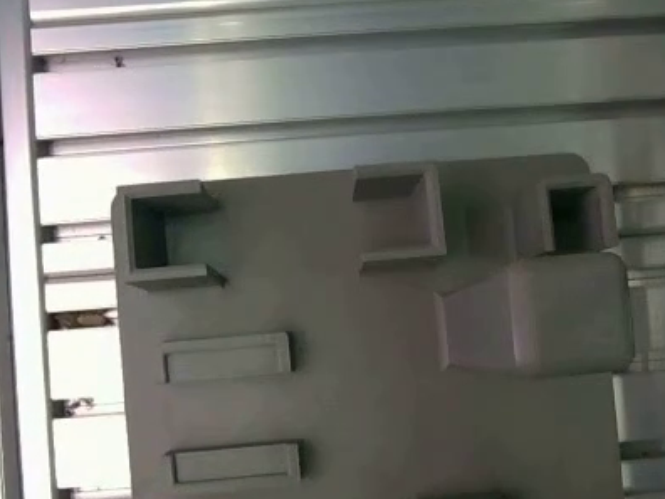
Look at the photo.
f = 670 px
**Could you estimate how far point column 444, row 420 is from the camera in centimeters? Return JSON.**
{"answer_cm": 28.9}

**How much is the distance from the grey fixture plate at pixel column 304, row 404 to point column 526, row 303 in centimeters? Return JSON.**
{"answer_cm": 15.2}

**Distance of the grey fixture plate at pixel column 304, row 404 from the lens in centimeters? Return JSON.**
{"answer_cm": 28.9}

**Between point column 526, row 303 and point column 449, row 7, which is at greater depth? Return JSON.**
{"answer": "point column 449, row 7"}

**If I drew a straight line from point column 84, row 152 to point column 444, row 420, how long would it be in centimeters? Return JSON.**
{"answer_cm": 20.5}

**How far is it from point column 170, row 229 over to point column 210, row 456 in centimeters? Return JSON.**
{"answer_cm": 10.1}

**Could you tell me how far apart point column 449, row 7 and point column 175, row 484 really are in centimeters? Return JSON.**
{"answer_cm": 25.0}

